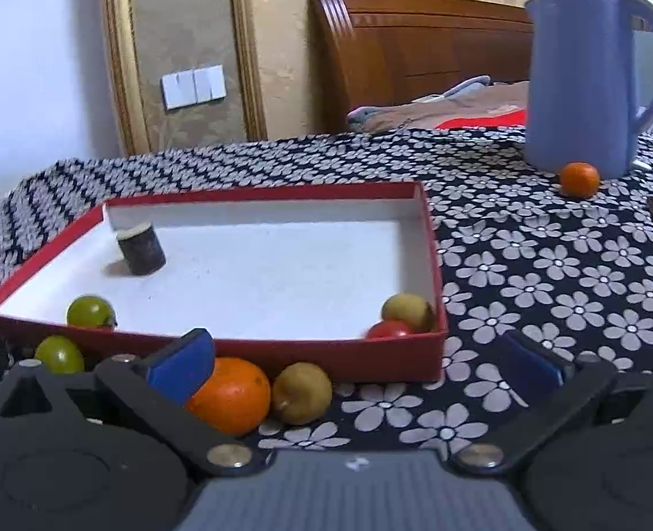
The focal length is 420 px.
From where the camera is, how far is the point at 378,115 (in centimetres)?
117.8

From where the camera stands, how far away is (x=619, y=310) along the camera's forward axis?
0.748 ft

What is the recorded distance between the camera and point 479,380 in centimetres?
20.4

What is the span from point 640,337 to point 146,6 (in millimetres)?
1190

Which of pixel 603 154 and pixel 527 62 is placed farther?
pixel 527 62

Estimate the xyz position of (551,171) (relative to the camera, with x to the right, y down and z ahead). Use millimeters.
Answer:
(273, -111, 462)

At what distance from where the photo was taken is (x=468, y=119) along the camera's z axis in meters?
1.118

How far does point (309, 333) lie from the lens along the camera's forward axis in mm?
254

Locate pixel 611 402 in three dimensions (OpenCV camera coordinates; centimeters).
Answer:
(5.7, 3.0, 7.1)

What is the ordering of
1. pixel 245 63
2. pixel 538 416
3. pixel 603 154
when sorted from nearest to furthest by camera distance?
1. pixel 538 416
2. pixel 603 154
3. pixel 245 63

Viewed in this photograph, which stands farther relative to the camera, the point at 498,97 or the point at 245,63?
the point at 498,97

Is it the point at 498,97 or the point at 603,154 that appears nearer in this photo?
the point at 603,154

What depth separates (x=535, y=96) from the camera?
18.24 inches

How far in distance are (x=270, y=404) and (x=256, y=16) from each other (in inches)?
48.33

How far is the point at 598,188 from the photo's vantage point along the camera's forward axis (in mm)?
397

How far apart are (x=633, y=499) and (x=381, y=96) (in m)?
1.399

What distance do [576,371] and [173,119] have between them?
3.800 feet

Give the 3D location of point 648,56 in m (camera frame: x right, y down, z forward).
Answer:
(2.475, -1.566, 2.328)

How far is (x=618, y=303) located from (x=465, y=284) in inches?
4.23

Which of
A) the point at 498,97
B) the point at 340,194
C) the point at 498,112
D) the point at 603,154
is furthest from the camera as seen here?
the point at 498,97

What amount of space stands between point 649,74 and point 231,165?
341.9 cm

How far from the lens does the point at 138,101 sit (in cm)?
97.2

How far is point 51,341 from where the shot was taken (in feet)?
0.719
